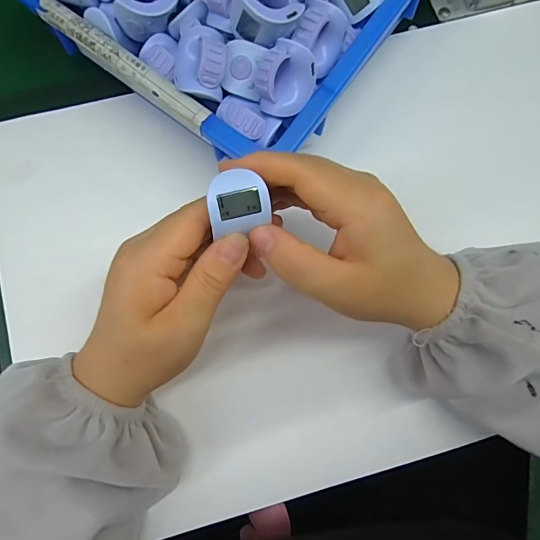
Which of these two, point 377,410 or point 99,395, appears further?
point 377,410

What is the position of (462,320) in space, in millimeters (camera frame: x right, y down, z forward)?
(99, 26, 222)

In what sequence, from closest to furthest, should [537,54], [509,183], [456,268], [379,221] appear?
[379,221], [456,268], [537,54], [509,183]

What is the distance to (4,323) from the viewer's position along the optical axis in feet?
0.92

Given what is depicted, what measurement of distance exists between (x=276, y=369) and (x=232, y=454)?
0.06 m

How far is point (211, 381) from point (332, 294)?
123 mm

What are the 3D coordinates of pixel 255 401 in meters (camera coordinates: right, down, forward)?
(-0.011, 0.091, 0.290)

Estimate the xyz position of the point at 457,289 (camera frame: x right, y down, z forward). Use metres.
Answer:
(0.099, 0.010, 0.228)

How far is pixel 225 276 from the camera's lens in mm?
210

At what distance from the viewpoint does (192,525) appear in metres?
0.27

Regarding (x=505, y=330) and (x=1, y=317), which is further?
(x=1, y=317)

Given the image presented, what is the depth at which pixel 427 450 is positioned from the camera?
0.894ft

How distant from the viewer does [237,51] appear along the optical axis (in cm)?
25.3

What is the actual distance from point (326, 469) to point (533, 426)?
0.13 m

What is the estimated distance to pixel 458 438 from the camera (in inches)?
10.38

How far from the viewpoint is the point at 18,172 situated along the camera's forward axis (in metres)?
0.30

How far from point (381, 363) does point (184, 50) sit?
0.24 metres

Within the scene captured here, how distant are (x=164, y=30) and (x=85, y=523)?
28.8cm

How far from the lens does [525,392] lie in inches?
9.32

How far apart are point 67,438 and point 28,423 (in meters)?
0.02

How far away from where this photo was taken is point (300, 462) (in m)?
0.29

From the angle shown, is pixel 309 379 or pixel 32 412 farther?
pixel 309 379

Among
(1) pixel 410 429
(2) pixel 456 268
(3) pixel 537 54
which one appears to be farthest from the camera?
(3) pixel 537 54
